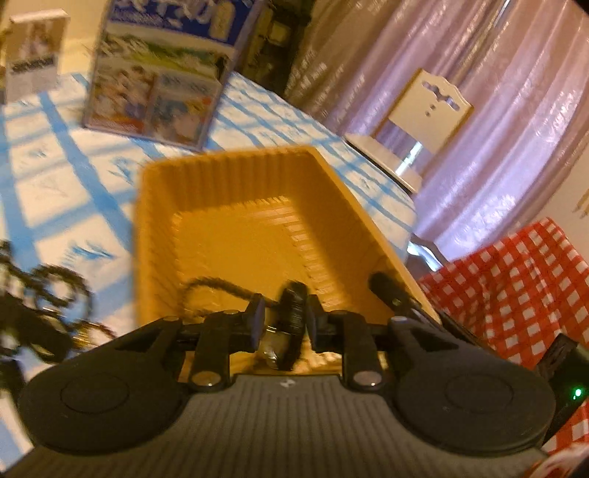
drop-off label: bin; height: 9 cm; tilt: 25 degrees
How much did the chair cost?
The photo can't show what the chair cost.
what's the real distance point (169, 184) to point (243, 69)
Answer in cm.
About 131.1cm.
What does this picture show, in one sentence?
A black gripper is held over a yellow bin containing a dark item, on a table with a blue and white checked cloth, with a chair and curtains behind.
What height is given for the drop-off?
9 cm
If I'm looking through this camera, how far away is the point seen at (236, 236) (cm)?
About 30.1cm.
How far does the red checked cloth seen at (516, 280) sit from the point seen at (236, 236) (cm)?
About 65.3cm.
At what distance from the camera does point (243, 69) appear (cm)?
About 128.7cm.
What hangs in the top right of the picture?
Shiny, pale purple curtains
